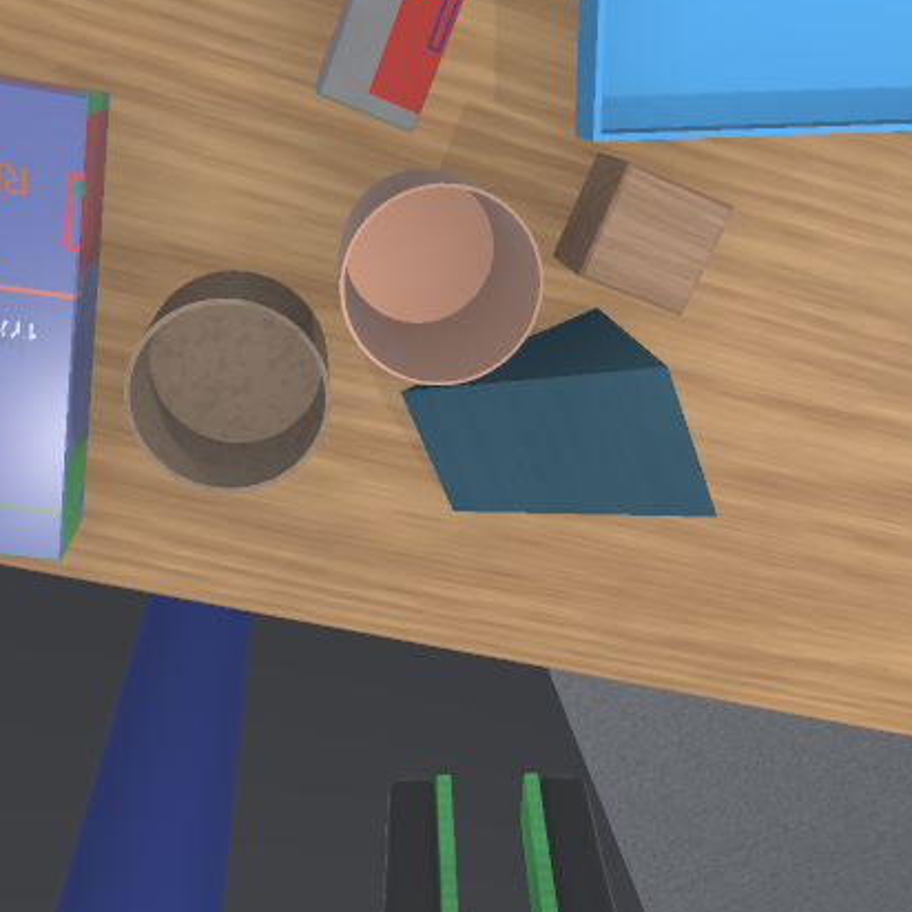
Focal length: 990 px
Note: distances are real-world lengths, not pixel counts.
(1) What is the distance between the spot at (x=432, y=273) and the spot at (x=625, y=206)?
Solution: 70 mm
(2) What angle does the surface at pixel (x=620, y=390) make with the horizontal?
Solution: 44°
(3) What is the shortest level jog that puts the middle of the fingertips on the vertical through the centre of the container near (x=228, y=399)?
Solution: 50 mm
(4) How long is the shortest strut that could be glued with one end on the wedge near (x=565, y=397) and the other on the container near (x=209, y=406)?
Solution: 27 mm
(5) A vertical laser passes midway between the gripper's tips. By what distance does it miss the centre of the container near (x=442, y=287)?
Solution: 43 mm
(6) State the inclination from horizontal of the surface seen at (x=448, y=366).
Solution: 89°
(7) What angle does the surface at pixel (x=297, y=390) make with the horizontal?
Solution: 0°
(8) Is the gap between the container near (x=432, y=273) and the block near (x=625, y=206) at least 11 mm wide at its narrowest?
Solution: Yes
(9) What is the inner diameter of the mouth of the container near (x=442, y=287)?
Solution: 56 mm
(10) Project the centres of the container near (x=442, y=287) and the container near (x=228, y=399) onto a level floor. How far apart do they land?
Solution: 74 mm
